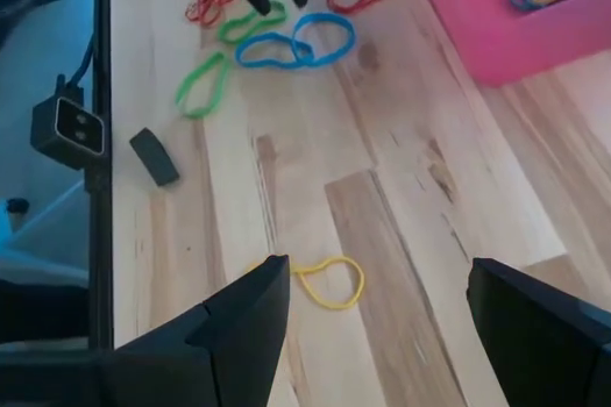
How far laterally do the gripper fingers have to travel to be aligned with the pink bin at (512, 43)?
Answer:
113 millimeters to the right
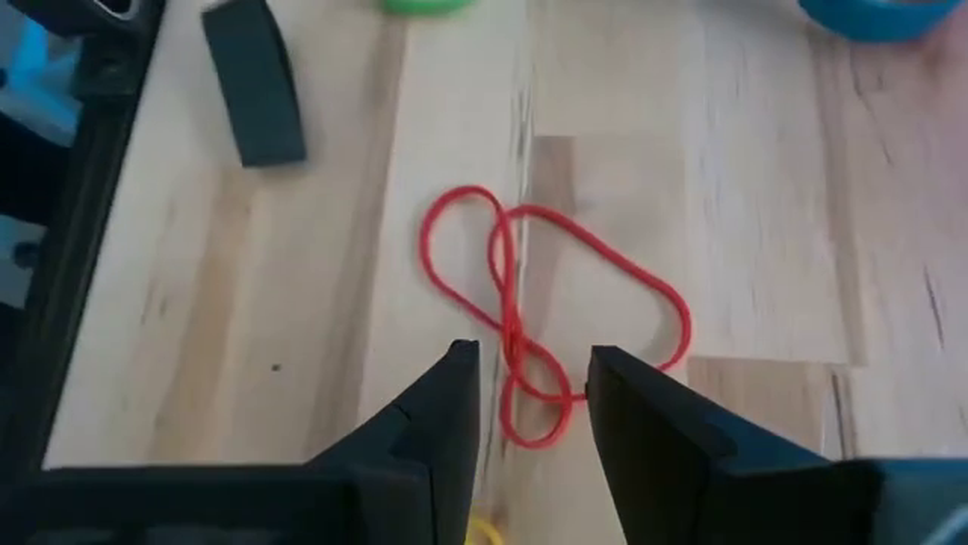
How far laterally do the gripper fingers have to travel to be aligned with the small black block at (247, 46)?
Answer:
85 millimeters to the left
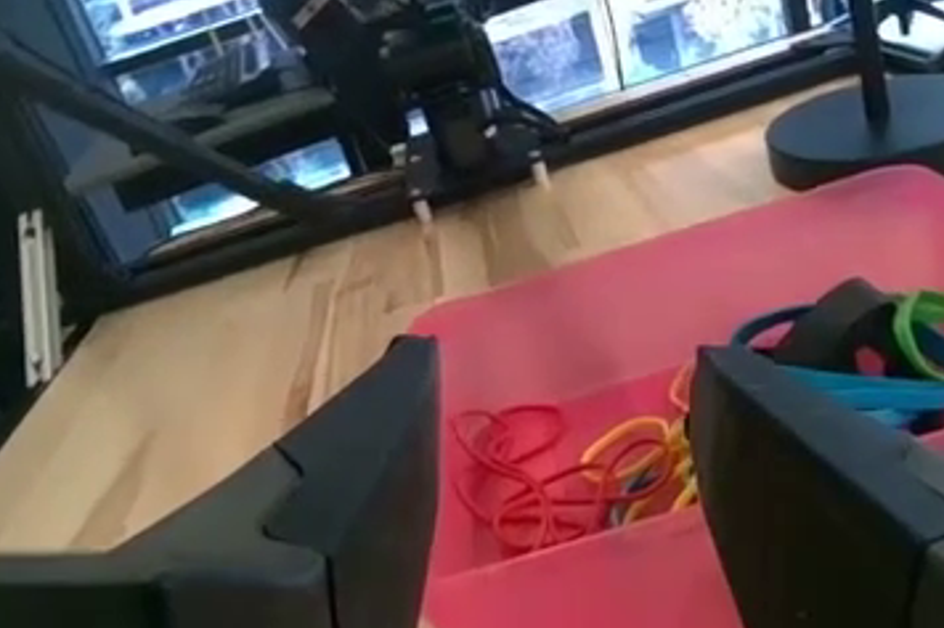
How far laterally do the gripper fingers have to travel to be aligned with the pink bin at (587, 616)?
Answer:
18 millimeters to the right
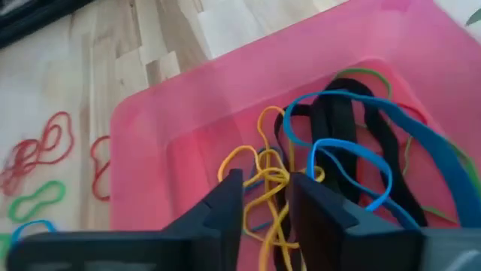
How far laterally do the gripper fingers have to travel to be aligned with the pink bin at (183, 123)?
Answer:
73 millimeters to the left
